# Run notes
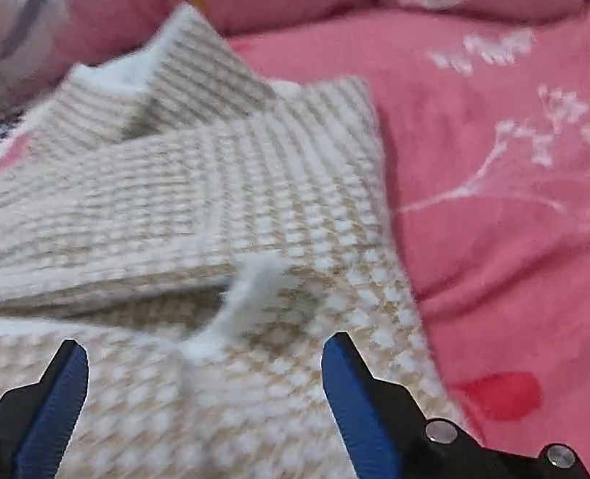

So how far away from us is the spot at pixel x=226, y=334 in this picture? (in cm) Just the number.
21.3
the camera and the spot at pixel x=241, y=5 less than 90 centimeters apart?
Yes
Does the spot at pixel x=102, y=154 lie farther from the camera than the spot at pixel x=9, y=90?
No
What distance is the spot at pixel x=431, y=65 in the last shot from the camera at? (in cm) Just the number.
42.7
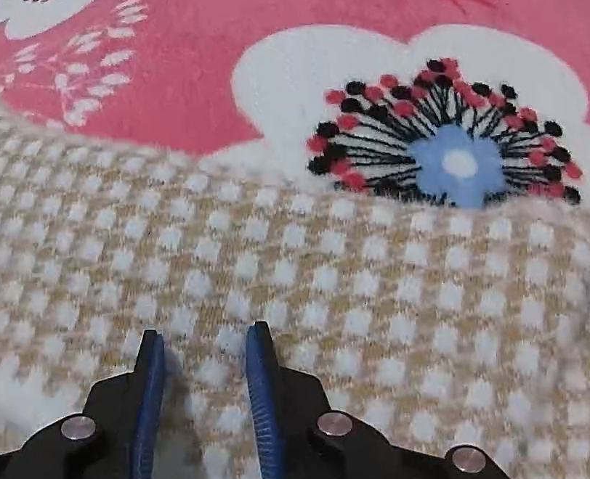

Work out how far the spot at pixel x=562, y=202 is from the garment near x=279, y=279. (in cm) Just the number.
13.9
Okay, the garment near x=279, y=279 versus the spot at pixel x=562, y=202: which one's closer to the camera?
garment near x=279, y=279
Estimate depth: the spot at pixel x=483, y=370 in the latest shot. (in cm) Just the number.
10.6
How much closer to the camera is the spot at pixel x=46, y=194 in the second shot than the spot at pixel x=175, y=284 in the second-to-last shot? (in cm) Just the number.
10.2
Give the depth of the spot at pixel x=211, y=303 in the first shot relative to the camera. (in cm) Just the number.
24.2
